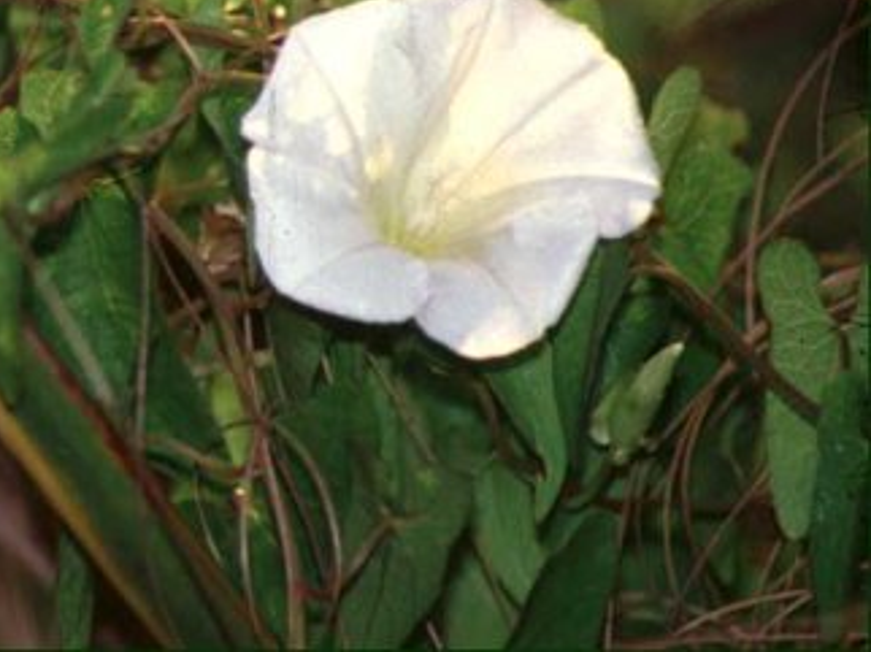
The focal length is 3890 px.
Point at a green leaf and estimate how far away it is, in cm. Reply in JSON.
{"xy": [796, 366], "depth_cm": 53.3}
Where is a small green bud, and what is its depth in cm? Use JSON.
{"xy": [634, 404], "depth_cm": 52.2}
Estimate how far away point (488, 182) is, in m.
0.514
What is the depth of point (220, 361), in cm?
53.9
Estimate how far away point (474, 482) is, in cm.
52.7
